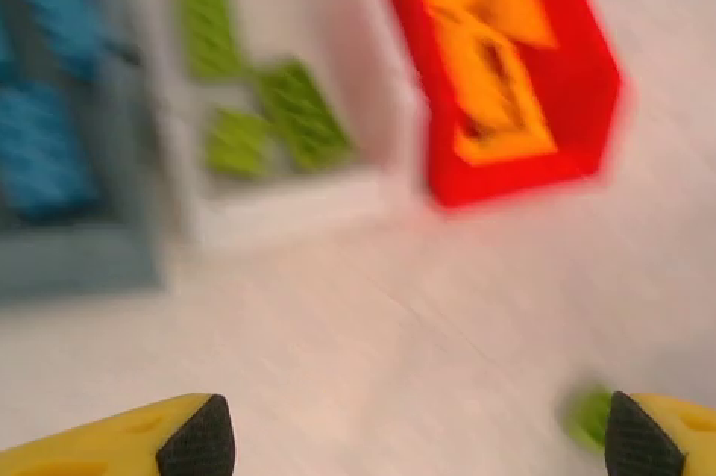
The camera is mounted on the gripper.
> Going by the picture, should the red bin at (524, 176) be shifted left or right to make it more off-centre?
right
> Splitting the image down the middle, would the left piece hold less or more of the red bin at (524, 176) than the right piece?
less
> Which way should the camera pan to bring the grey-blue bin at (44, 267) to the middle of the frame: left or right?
left
